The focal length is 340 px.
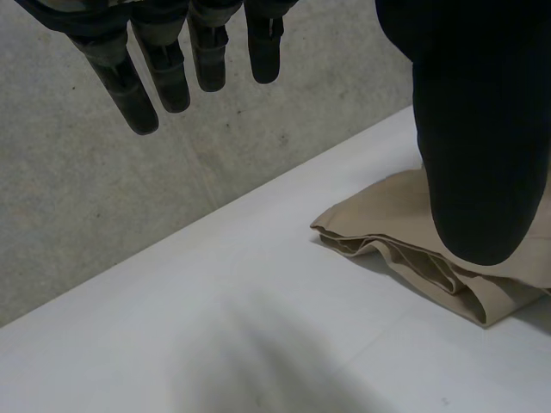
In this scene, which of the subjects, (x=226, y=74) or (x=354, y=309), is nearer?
(x=354, y=309)

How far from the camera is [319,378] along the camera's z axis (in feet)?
0.958

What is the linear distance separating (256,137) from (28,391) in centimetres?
57.1

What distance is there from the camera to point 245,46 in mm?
710

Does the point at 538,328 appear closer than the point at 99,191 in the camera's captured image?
Yes

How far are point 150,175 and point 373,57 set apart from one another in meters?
0.627

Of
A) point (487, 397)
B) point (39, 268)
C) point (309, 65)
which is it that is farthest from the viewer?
point (309, 65)

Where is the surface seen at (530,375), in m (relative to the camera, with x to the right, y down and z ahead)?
(0.183, 0.120, 0.241)

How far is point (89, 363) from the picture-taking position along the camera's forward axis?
1.323ft

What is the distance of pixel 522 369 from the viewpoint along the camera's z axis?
0.245 m

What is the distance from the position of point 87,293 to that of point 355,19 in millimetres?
840

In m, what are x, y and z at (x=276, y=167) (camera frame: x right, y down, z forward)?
(0.001, -0.097, 0.778)

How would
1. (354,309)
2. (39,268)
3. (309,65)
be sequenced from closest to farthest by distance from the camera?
(354,309) < (39,268) < (309,65)

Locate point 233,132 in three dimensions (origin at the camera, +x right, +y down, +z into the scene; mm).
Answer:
(-91, -164, 723)

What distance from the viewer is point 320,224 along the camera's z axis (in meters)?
0.467

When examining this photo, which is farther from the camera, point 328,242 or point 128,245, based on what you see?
point 128,245

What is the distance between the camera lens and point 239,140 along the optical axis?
2.397ft

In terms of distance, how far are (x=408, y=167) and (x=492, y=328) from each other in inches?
13.76

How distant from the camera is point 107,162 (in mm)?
619

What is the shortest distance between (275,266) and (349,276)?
0.110 m

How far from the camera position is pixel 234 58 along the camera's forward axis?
70.2 cm

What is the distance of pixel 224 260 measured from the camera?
0.519 meters

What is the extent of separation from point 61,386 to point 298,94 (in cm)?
68.4
